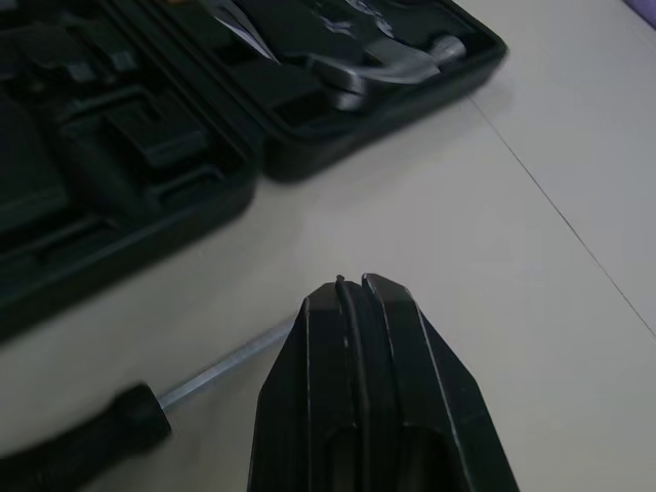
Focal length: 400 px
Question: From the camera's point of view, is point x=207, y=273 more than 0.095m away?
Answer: yes

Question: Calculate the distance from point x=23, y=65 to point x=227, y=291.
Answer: Looks like 0.134m.

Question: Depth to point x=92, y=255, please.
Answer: Estimated at 0.132m.

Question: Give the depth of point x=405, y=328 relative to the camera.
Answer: 0.070m or so.

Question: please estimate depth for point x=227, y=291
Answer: Depth: 0.159m.

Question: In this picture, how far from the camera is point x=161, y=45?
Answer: Point x=161, y=45 sits about 0.192m away.

